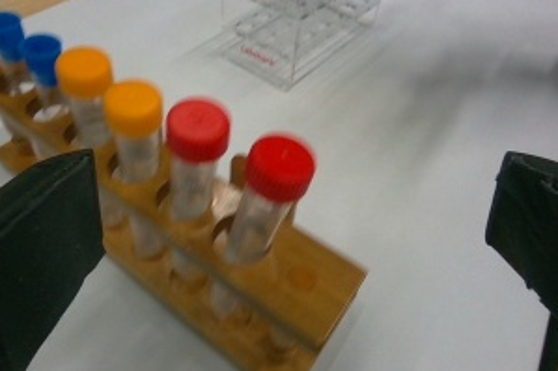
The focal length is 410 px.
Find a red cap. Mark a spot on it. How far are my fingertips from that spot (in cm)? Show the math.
Where the fingertips would meet: at (290, 178), depth ≈ 11.4 cm
Red cap: at (198, 123), depth ≈ 12.8 cm
Forward = object depth - fingertip depth = 12.8 - 11.4 = 1.4 cm
Right of the fingertips ≈ -2.7 cm
Down from the fingertips ≈ -1.6 cm
Distance = √(forward² + right² + down²) = √(1.4² + (-2.7)² + (-1.6)²) = 3.4 cm
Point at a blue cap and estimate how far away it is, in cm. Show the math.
Position in the image: (40, 47)
Edge pixels: (41, 34), (41, 84)
Apparent size = 84 - 34 = 50 px
Real size ≈ 2.2 cm
Depth = focal length · real size / apparent size = 410 · 2.2 / 50 = 18.0 cm
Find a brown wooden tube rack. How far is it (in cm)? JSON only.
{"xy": [295, 289], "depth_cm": 14.1}
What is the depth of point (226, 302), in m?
0.196
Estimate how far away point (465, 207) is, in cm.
27.8
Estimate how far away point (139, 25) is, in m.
0.416
